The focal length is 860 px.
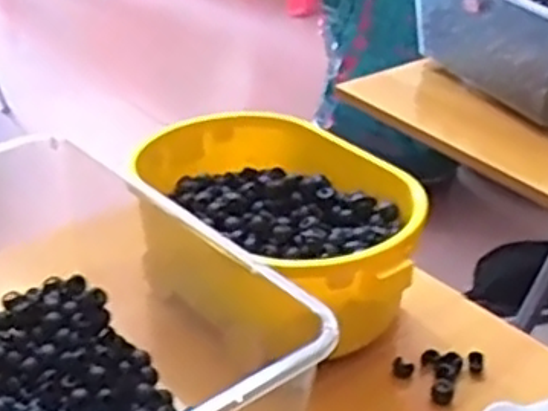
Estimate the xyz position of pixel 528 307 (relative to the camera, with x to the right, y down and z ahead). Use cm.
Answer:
(42.8, 17.2, 142.2)

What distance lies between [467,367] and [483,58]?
56.6 cm

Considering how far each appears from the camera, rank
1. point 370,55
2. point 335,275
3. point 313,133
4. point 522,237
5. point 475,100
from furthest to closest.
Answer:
point 370,55 → point 522,237 → point 475,100 → point 313,133 → point 335,275

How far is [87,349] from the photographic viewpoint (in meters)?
0.579

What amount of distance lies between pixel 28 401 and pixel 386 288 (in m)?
0.245

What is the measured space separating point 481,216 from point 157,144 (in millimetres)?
911

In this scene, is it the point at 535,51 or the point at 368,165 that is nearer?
the point at 368,165

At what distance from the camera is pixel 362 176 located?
25.87 inches

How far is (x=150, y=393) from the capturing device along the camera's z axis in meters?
0.553

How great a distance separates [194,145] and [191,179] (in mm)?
28

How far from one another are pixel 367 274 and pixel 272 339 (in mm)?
90

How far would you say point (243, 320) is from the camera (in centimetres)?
61.0

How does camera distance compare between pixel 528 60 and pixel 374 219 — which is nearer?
pixel 374 219

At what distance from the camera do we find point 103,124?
227.9cm

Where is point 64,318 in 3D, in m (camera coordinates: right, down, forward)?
(-0.145, 0.078, 0.597)

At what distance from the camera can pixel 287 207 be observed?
0.668m

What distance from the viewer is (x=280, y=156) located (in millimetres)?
720

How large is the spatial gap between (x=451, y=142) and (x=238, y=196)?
335 mm

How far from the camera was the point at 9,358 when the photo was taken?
1.914 feet

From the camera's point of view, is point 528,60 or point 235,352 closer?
point 235,352

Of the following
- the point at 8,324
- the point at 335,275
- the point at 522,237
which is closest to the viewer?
the point at 335,275

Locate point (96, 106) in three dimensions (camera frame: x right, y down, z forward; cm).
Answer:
(-46.7, -26.2, 227.9)

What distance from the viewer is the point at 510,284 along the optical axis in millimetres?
1460
